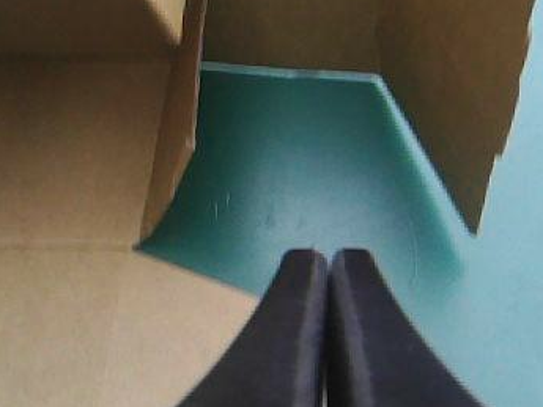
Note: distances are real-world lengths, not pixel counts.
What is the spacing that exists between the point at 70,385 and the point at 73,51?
158 millimetres

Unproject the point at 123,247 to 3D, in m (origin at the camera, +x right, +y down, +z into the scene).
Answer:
(-0.064, 0.018, 0.348)

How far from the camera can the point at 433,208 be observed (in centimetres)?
35.1

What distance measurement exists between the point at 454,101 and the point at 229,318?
12.7 cm

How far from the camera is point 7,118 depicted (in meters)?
0.38

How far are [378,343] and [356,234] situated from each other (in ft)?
0.84

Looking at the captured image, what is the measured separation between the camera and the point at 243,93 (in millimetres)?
385

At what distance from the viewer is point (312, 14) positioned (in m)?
0.35

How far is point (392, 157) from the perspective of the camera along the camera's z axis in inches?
14.33

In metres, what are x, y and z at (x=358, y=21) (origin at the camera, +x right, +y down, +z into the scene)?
(0.040, -0.085, 0.355)

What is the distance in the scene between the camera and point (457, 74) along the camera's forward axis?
289 millimetres

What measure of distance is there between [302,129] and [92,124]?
0.10m

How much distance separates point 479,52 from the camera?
0.26 m

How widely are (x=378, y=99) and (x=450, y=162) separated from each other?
0.06 m

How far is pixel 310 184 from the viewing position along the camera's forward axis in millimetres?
360

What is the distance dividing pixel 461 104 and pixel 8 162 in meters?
0.21

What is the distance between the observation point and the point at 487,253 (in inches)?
13.35

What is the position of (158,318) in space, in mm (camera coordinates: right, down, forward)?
(-46, 46, 331)
